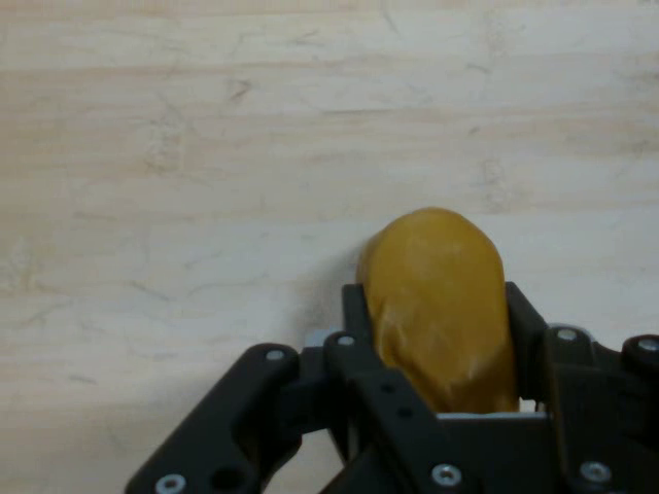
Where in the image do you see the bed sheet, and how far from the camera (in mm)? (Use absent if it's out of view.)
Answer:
absent
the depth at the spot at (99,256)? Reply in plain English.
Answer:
The camera depth at the spot at (99,256) is 216 millimetres.
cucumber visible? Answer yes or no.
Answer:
No
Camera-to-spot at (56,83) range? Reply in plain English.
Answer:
The distance between the lens and the spot at (56,83) is 236 millimetres.
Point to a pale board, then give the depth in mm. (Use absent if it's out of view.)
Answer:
(207,154), 229 millimetres
